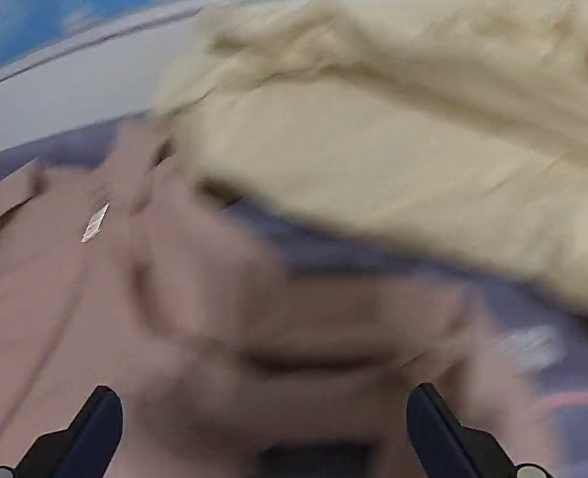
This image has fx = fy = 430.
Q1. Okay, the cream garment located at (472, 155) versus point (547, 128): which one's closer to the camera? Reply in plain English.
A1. Point (547, 128) is closest.

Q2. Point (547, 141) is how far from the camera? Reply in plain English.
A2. I'd say 17.6 cm.

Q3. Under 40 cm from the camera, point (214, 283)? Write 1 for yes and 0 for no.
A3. 1

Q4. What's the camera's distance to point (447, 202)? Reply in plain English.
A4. It's 21.1 cm away.

